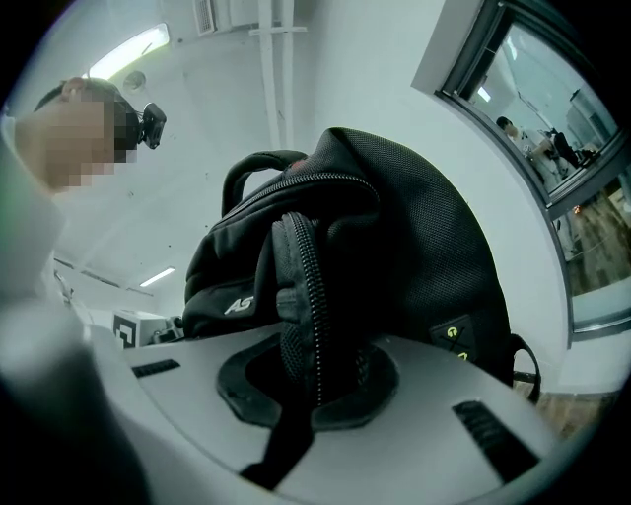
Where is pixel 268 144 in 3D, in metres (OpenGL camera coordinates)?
(-0.697, 1.569, -1.902)

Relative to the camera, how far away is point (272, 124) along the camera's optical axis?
1.222 m

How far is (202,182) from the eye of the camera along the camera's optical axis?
1.899 m

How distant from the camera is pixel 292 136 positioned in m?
1.423

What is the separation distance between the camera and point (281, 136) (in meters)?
1.422

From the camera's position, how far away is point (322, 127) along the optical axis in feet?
4.274

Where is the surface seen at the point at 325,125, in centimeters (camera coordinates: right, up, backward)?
(10.6, 124.9, -124.7)

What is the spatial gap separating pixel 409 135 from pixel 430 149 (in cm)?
14.5

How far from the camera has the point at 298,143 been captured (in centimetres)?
197.8

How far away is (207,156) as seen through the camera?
1590 millimetres

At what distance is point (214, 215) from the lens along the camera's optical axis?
261.7 centimetres

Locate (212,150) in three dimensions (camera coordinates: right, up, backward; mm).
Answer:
(-1398, 1347, -1561)

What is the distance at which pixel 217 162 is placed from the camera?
1751 millimetres
